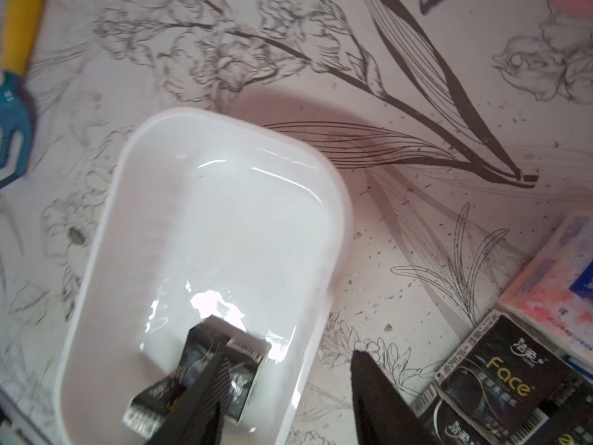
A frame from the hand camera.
The black packet at (501, 374): still ahead of the fingertips after they advance 0.073 meters in the direction they face? (Y/N)
N
which way in the cam pic up or down so the jaws face the black packet at (501, 374)
Down in the wrist-cam view.
Say whether the arm needs to shift left or right to align with the black packet at (501, 374).
Right.
